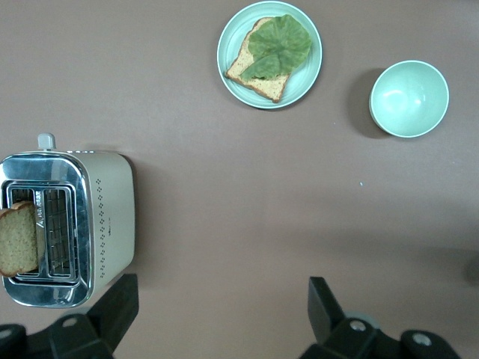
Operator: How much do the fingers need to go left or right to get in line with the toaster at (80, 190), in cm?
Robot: 23.5cm left
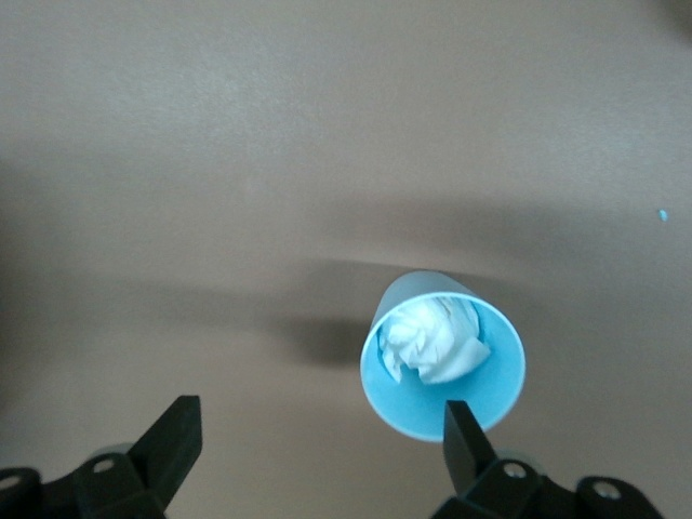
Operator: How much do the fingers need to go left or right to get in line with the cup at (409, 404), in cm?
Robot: 4.2cm right
